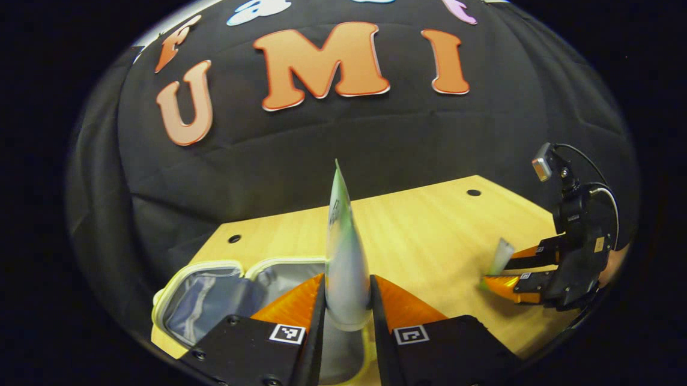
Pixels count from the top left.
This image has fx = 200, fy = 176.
### Is the camera closer to the spot at pixel [477, 113] than to the open case @ [218, 292]? Yes or no?
No.

### Is the camera closer to the spot at pixel [223, 298] than to the spot at pixel [468, 91]? Yes or no?
Yes.

### Is the camera closer to the spot at pixel [474, 87] than to the spot at pixel [478, 129]? Yes or no?
Yes.

### How far back from the lens is the spot at pixel [287, 90]? Use cm.
~48 cm.

### What's the 3D distance the spot at pixel [238, 104] to the spot at pixel [474, 87]? Use cm.
~82 cm.

